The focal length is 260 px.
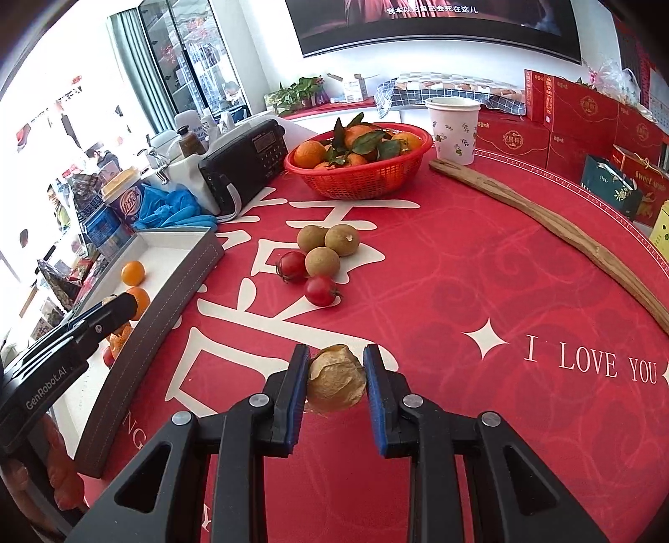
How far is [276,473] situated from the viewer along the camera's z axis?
0.363 ft

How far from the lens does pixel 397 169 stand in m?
0.218

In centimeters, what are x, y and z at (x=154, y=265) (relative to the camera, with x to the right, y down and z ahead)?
(-24.5, -2.7, 28.3)

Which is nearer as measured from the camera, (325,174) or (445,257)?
(445,257)

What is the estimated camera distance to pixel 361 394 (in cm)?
9.9

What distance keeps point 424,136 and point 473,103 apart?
0.082 metres

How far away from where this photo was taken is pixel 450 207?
0.223 m

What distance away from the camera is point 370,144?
220 millimetres

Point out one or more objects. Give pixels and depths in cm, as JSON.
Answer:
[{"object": "red tablecloth", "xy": [481, 267], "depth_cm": 16.9}]

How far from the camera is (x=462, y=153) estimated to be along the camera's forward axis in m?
0.263

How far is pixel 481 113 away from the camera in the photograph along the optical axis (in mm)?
900

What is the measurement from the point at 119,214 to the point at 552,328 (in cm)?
54.8

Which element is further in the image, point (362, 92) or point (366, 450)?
point (362, 92)

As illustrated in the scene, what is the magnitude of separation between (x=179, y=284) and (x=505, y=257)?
278 millimetres

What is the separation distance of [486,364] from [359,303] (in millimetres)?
92

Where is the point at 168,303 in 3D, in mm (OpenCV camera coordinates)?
(-150, 16, 195)

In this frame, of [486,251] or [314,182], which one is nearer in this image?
[486,251]

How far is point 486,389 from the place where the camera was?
115 mm
